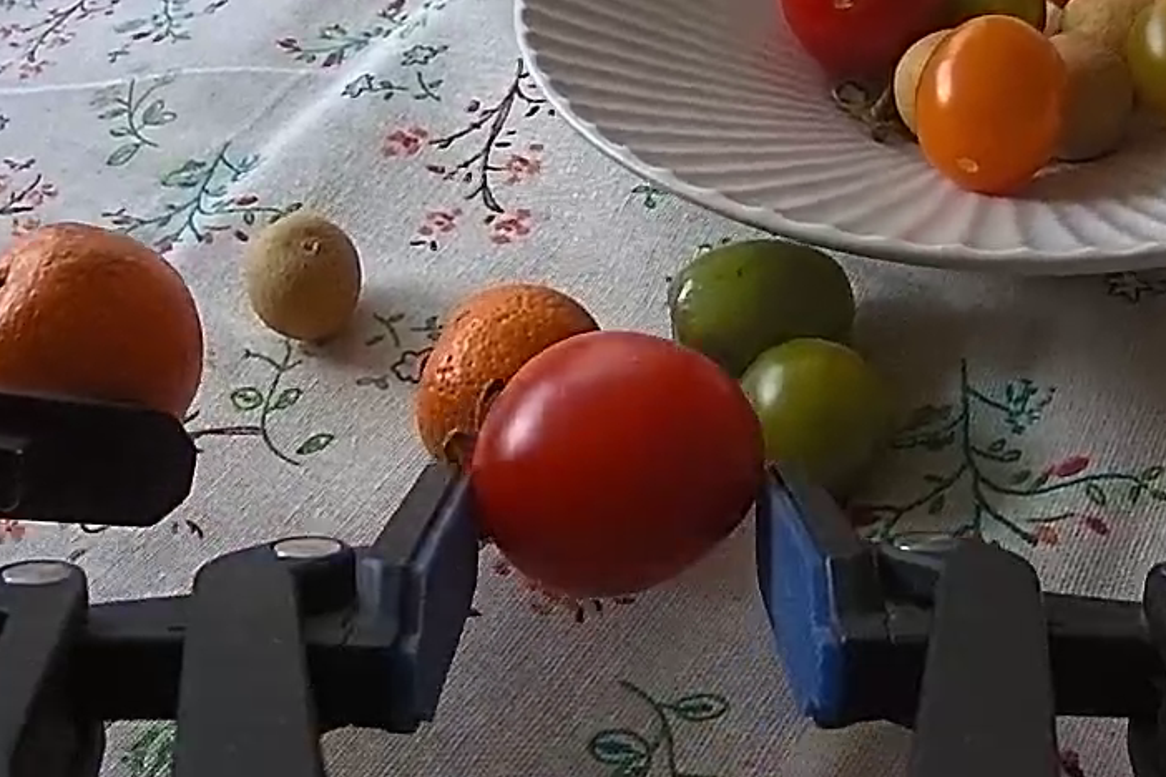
If the gripper were directly over the brownish longan at pixel (303, 274) but should be over the red tomato at pixel (618, 455), which way should it shift to correct the error, right or left?
Answer: Right
To carry something from the red tomato at pixel (618, 455) over to the brownish longan at pixel (303, 274), which direction in the camera image does the arm travel, left or right?
Answer: Left
